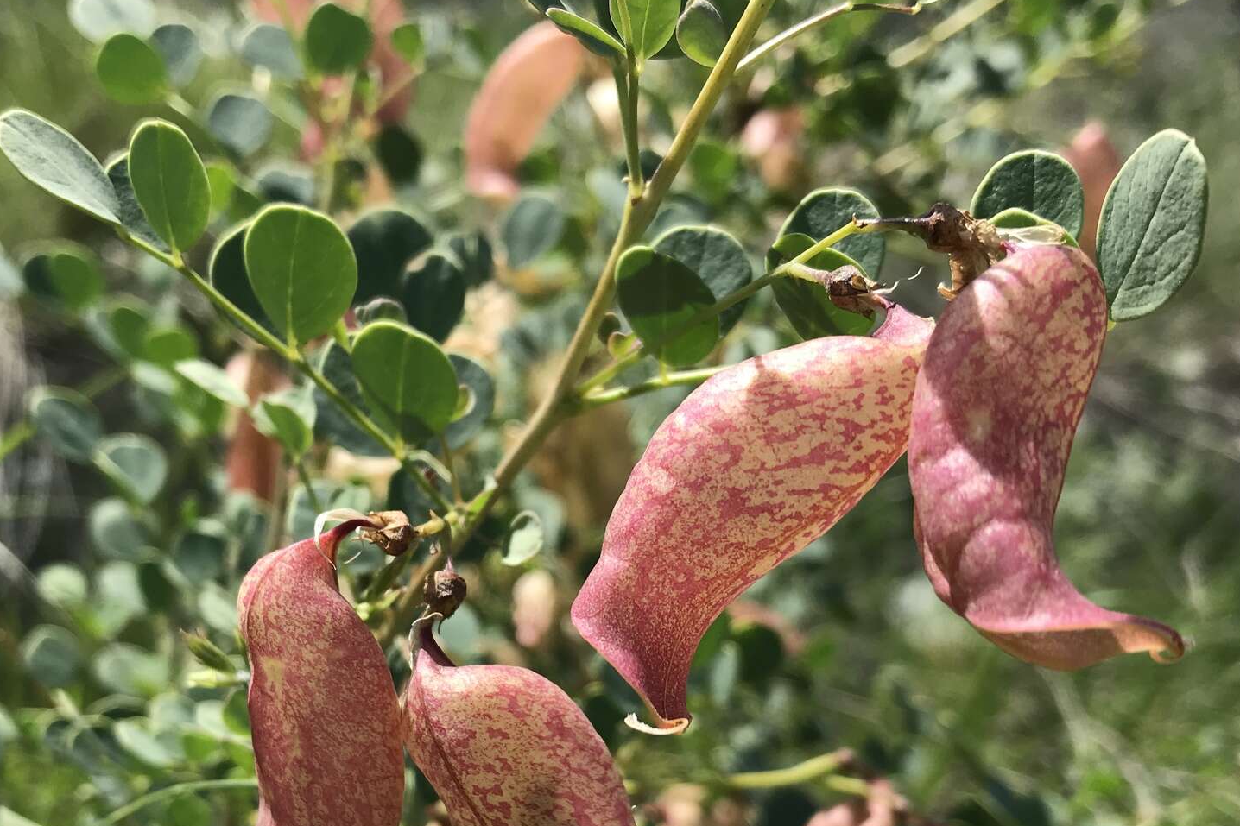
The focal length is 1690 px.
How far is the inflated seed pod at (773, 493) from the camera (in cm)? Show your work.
Edge pixels: (903, 309), (613, 668)
Physical size ~ 3.3 cm
Size in the image = sqrt((903 - 613)**2 + (668 - 309)**2) = 461 px
Depth = focal length * physical size / size in the image = 1690 * 3.3 / 461 = 12.1 cm
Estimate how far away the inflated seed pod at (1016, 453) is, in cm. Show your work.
Edge pixels: (995, 263), (1086, 668)
Physical size ~ 2.8 cm
Size in the image = sqrt((1086 - 995)**2 + (668 - 263)**2) = 415 px
Depth = focal length * physical size / size in the image = 1690 * 2.8 / 415 = 11.4 cm
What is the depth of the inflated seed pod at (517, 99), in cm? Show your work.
Edge pixels: (558, 29), (469, 190)
Physical size ~ 2.7 cm
Size in the image = sqrt((558 - 469)**2 + (190 - 29)**2) = 184 px
Depth = focal length * physical size / size in the image = 1690 * 2.7 / 184 = 24.8 cm
